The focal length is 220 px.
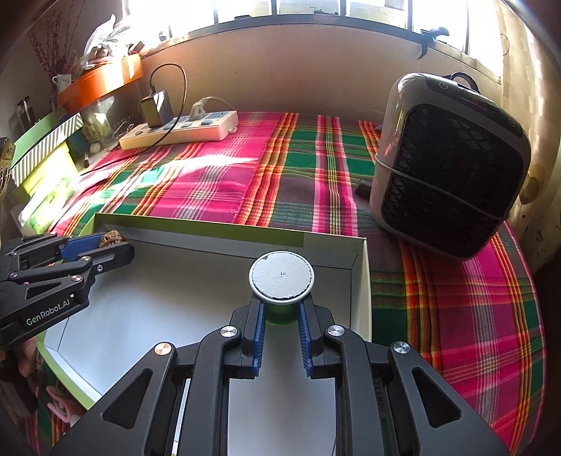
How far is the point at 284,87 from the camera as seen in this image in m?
0.381

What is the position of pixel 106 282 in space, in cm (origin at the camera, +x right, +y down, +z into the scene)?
(-15.4, 4.2, 14.5)

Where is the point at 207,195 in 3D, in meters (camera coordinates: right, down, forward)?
(-0.073, -0.041, 0.211)

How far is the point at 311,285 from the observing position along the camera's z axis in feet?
0.343

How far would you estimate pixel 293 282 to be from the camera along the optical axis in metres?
0.106

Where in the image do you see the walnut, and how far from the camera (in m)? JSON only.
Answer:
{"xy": [111, 239], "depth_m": 0.142}

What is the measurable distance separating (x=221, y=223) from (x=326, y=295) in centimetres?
8.3

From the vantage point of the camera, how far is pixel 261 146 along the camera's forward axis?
27.8 centimetres

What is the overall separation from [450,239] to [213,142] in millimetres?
318

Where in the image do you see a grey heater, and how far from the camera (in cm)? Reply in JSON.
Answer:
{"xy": [449, 165], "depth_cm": 9.7}

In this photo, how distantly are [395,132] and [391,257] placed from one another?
0.094 meters

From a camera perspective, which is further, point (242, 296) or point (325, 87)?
point (325, 87)

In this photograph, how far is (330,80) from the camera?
34.6 cm

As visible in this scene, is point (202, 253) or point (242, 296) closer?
point (242, 296)

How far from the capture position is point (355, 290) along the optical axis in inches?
4.93

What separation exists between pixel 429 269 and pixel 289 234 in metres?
0.120

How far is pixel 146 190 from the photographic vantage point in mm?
226

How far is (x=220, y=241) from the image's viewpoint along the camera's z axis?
0.148m

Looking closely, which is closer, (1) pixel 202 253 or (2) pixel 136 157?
(1) pixel 202 253
